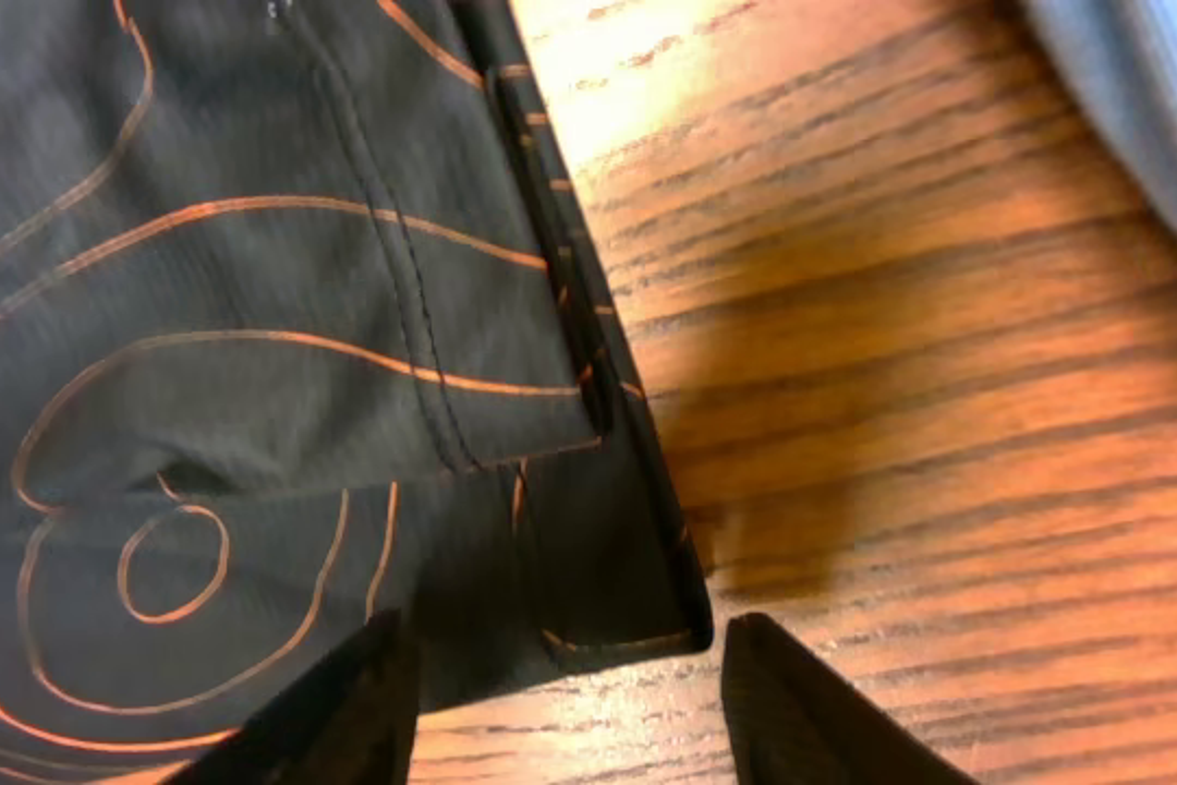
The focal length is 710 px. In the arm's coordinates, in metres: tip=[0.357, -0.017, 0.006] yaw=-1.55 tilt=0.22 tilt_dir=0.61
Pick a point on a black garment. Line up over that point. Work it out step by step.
Black garment: pixel (262, 413)
Going straight down, the gripper lands at: (578, 598)
Offset right in the picture ≈ -0.047 m
Offset up in the picture ≈ 0.028 m
Picture right, in the arm's axes = (cos(yaw), sin(yaw)) = (cos(-1.55), sin(-1.55)) = (0.021, -1.000)
Picture up, in the arm's axes = (-sin(yaw), cos(yaw)) = (1.000, 0.021)
Move = offset right * picture right + offset up * picture up = -0.047 * (0.021, -1.000) + 0.028 * (1.000, 0.021) = (0.027, 0.048) m
Goal = tip + move = (0.357, -0.017) + (0.027, 0.048) = (0.384, 0.031) m
Distance to move = sqrt(0.027^2 + 0.048^2) = 0.055 m
Already lined up (within 0.02 m)? 0.055 >= 0.02, so no
